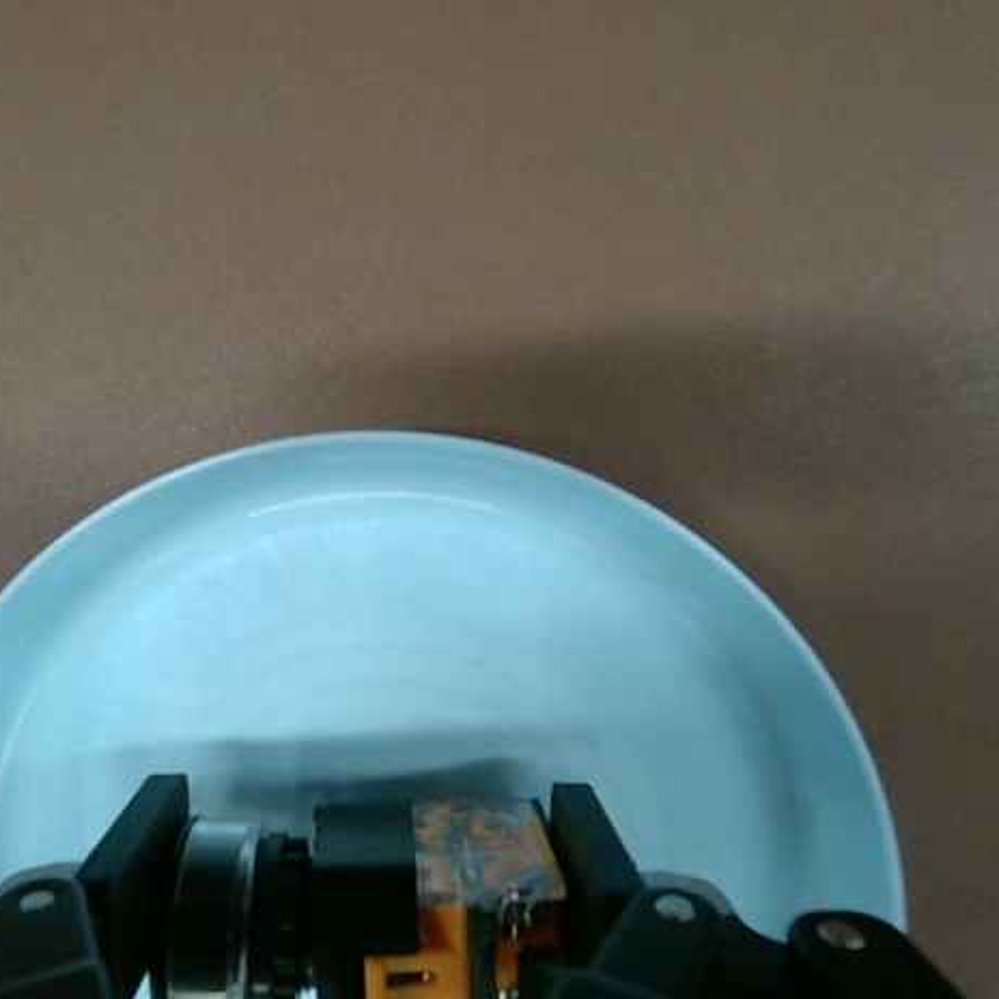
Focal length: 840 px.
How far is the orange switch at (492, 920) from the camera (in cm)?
13.4
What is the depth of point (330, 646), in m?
0.156
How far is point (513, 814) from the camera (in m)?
0.151
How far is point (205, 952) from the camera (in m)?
0.126
